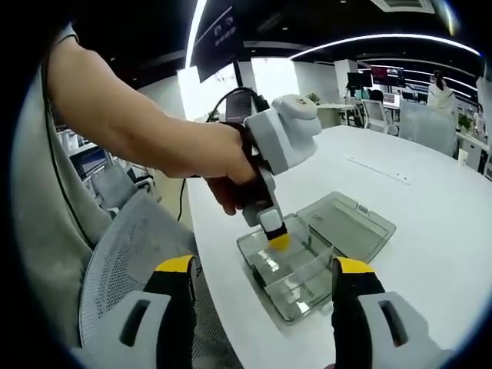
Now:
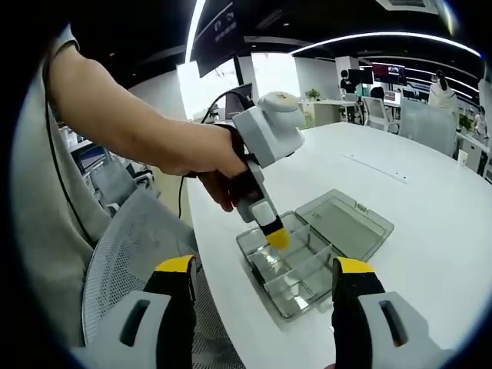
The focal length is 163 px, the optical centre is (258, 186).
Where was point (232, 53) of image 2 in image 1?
[232, 58]
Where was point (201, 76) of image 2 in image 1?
[201, 81]
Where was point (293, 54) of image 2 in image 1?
[292, 59]
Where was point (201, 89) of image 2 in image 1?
[201, 94]
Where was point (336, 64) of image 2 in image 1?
[335, 67]
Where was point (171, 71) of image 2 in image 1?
[171, 76]
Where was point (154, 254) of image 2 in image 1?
[153, 257]
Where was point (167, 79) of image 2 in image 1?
[168, 84]
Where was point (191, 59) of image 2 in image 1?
[191, 64]
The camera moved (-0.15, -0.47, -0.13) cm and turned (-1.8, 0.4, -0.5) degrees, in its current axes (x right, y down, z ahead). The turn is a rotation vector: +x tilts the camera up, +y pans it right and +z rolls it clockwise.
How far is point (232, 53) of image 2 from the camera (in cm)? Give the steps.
Match in image 1: (232, 58)
Lens distortion: too large to triangulate
Depth ≈ 61.2 cm
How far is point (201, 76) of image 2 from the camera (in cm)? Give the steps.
Match in image 1: (201, 81)
Lens distortion: too large to triangulate
Depth ≈ 93.7 cm
